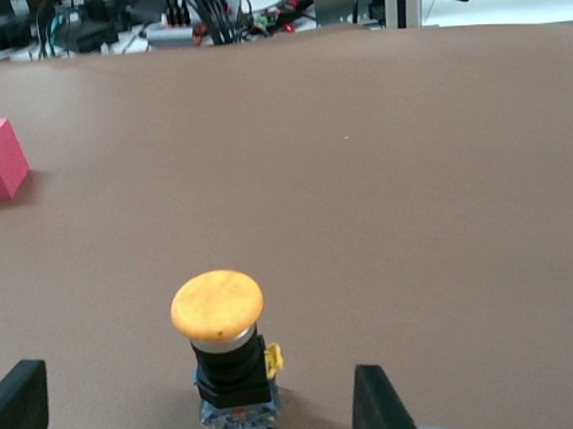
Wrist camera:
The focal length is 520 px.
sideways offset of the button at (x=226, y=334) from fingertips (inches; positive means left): -0.3
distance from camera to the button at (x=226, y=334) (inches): 7.9
